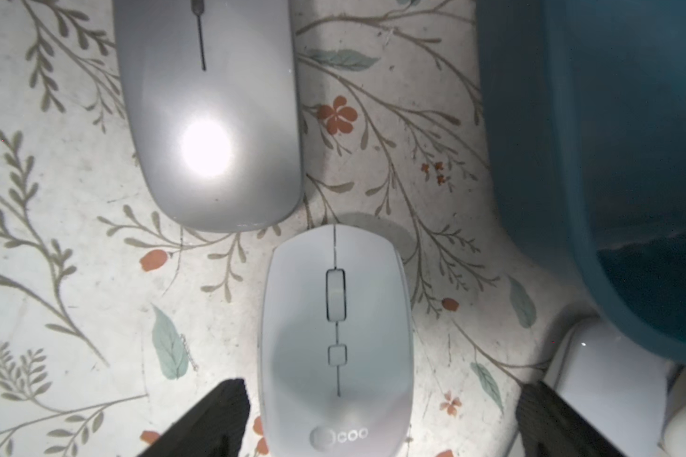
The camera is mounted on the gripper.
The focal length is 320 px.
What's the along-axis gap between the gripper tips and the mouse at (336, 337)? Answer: 16 millimetres
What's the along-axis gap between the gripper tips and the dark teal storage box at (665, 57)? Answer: 100 millimetres
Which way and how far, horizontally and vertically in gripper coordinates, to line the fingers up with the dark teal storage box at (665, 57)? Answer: Right by 126 millimetres, up by 85 millimetres
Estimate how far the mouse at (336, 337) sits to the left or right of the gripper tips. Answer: Left by 19 millimetres
